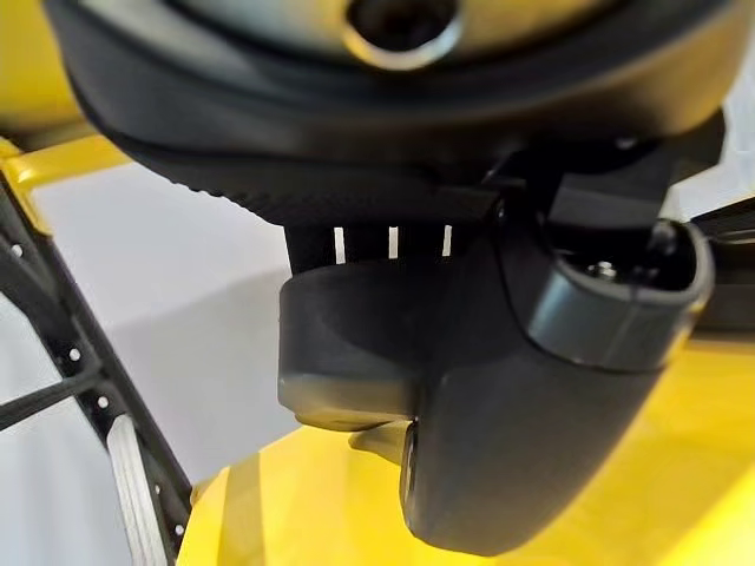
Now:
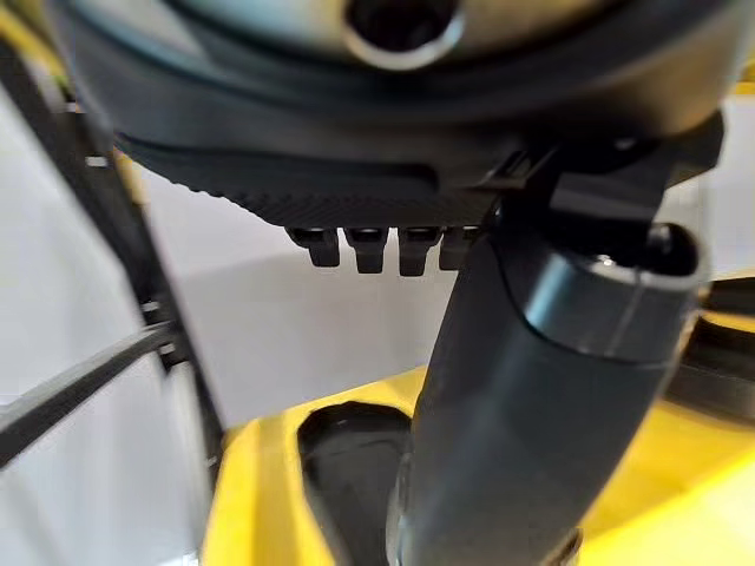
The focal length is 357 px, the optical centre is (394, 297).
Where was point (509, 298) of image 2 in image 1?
on the gripper
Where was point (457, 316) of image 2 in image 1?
on the gripper
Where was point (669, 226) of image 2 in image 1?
on the gripper
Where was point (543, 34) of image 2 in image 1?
on the gripper
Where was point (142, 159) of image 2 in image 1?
on the gripper
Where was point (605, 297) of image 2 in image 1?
on the gripper
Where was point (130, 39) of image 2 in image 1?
on the gripper
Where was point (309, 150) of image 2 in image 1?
on the gripper
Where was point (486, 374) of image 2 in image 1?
on the gripper
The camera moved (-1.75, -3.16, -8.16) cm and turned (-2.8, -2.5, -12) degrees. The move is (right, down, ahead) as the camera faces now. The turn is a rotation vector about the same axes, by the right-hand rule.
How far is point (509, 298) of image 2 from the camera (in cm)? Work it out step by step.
Same point in image 1: it moves with the camera, so can't triangulate
Depth: about 5.9 cm
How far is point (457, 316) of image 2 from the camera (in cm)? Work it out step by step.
Same point in image 1: it moves with the camera, so can't triangulate
Depth: about 7.1 cm
